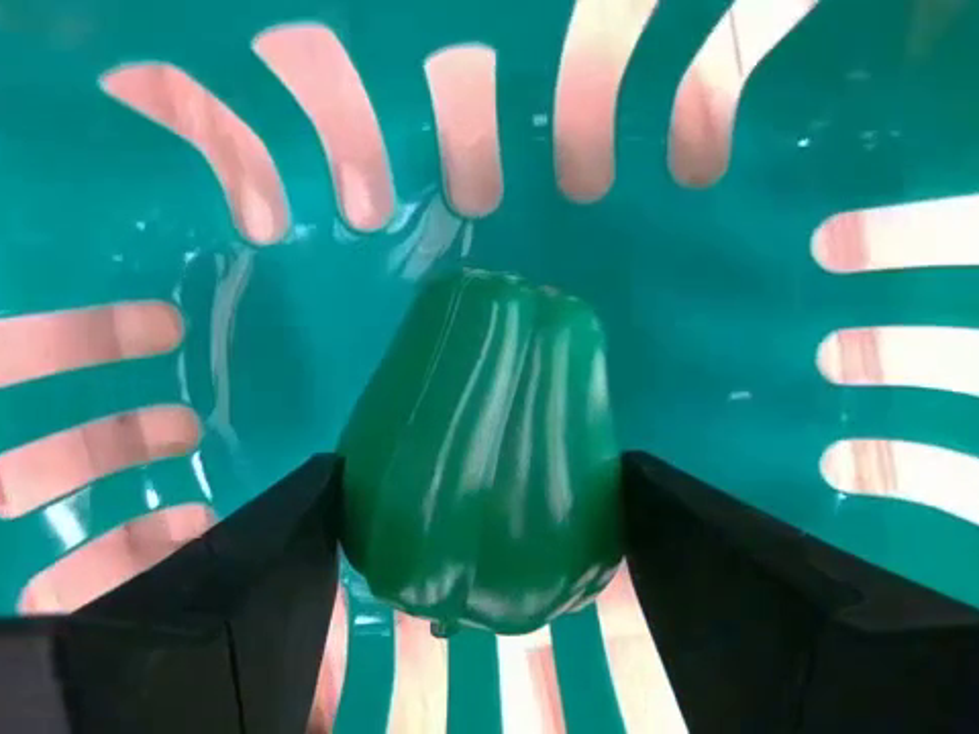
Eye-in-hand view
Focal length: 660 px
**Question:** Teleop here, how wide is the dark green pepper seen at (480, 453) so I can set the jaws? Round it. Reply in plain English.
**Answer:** I'd estimate 4 cm.

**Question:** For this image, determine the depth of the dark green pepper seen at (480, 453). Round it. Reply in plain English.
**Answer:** It's about 9 cm away.

